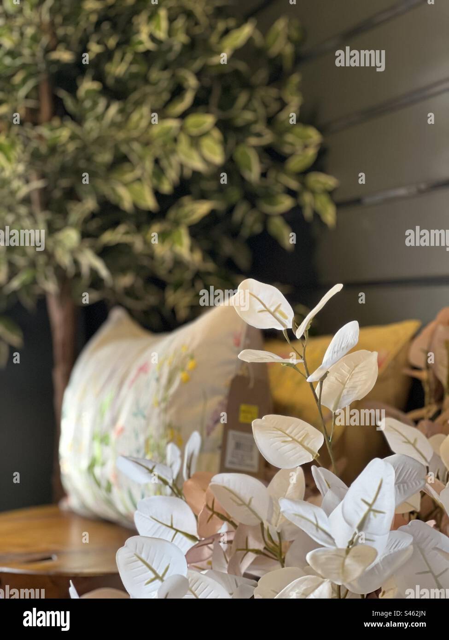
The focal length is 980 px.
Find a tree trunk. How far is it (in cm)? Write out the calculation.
Position in the image: (60, 363)
Endpoints: (56, 501), (66, 280)
Apparent span = √((66 - 56)² + (501 - 280)²) = 221 px
Real span ≈ 50.2 cm
Distance from the camera = focal length · real span / apparent span = 980 · 50.2 / 221 = 222.6 cm
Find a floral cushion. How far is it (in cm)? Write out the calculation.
Position in the image: (144, 404)
Endpoints: (67, 494), (229, 306)
Apparent span = √((229 - 67)² + (494 - 306)²) = 248 px
Real span ≈ 42.9 cm
Distance from the camera = focal length · real span / apparent span = 980 · 42.9 / 248 = 169.5 cm
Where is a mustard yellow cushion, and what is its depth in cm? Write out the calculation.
Position in the image: (382, 390)
Endpoints: (282, 415), (419, 325)
Apparent span = √((419 - 282)² + (415 - 325)²) = 164 px
Real span ≈ 27.8 cm
Distance from the camera = focal length · real span / apparent span = 980 · 27.8 / 164 = 166.1 cm
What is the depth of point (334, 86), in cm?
203.2
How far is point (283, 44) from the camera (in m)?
2.113
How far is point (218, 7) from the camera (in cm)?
233.3
